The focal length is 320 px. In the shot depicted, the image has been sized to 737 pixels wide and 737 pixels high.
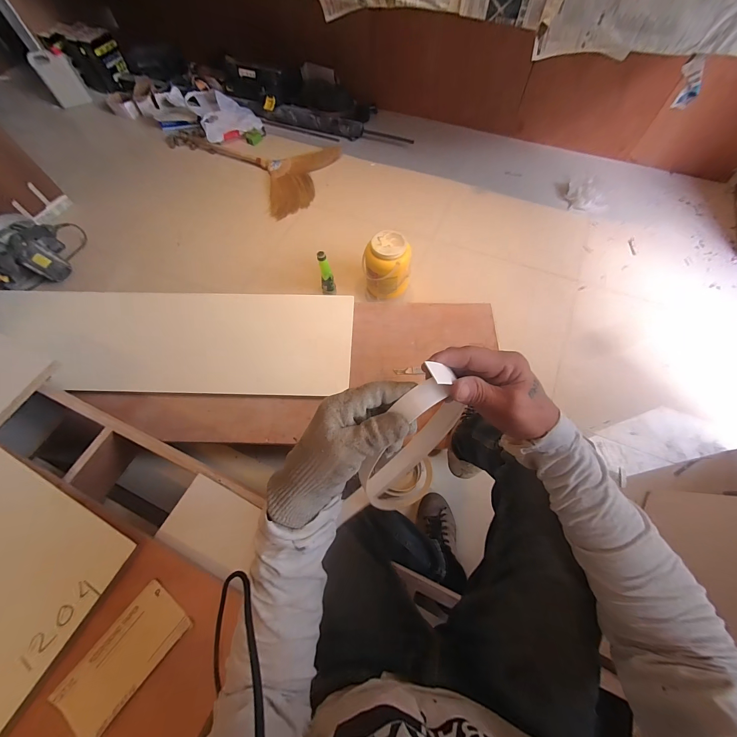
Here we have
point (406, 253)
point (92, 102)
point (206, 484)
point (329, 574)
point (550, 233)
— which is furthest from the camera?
point (92, 102)

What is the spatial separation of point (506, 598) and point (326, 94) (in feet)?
7.861

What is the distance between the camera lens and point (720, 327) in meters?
1.218

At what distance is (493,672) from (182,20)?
2.710 m

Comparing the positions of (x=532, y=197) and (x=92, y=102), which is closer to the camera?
(x=532, y=197)

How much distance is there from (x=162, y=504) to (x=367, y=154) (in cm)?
183.0

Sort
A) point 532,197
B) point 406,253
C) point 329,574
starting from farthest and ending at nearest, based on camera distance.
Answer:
point 532,197 → point 406,253 → point 329,574

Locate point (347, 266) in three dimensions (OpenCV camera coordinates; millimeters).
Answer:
(-89, -441, 1375)

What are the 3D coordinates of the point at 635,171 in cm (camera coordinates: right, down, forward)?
(119.0, -87.8, 141.6)

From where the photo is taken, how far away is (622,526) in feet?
0.942

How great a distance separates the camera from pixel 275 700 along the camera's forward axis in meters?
0.289

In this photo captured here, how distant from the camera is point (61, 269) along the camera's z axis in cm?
127.0

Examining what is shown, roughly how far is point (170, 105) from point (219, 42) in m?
0.437

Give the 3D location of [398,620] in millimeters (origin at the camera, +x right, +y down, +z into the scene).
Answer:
(41, 345, 434)

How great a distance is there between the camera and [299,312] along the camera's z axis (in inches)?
42.41

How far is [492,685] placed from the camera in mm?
361

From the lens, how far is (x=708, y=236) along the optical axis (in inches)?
53.60

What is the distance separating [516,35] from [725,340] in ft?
5.014

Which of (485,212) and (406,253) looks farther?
(485,212)

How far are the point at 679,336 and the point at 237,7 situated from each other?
2.499m

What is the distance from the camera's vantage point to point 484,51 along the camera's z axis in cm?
147.5

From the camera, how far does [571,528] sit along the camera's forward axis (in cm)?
31.2

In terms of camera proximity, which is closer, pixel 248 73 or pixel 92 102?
pixel 248 73
